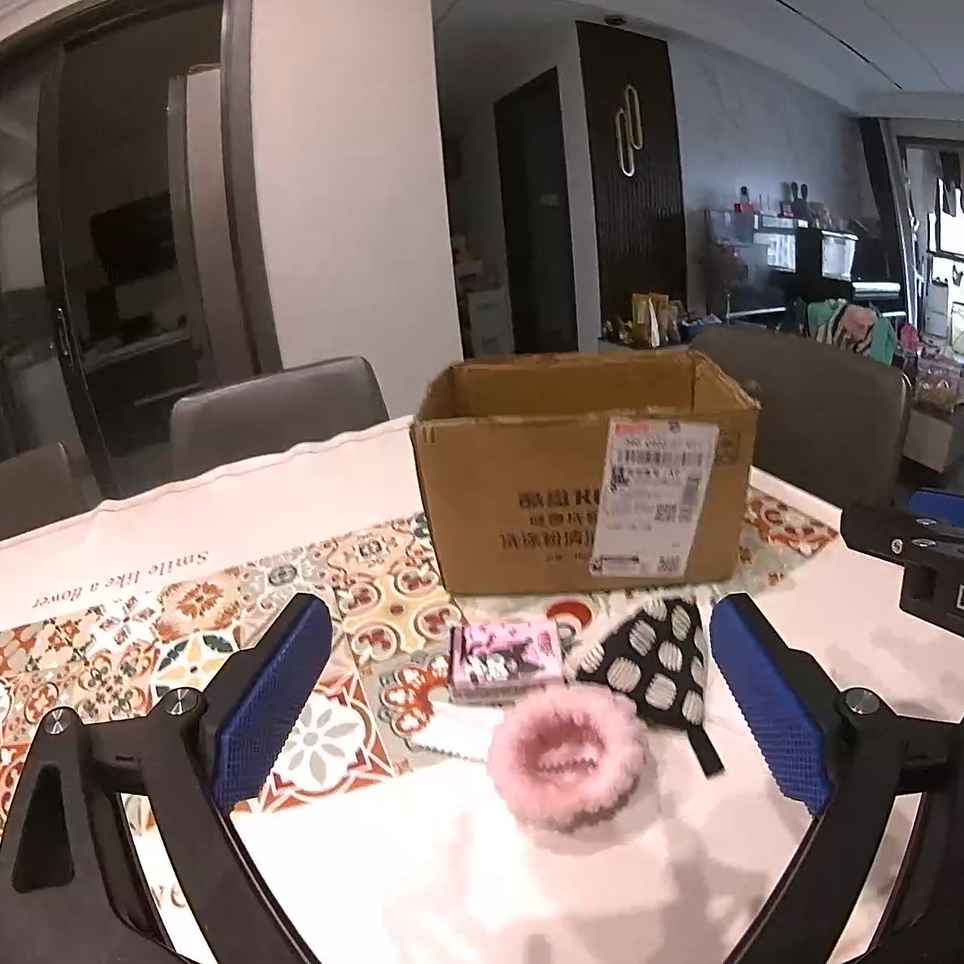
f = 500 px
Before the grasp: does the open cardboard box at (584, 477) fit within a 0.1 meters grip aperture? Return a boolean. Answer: False
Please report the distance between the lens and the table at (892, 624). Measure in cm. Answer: 29.1 centimeters.
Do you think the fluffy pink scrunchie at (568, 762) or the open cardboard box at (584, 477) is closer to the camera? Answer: The fluffy pink scrunchie.
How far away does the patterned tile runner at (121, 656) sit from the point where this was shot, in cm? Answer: 31.1 centimeters.
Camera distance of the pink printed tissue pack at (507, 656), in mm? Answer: 290 millimeters.
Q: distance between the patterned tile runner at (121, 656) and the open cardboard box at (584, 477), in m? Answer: 0.427 meters.
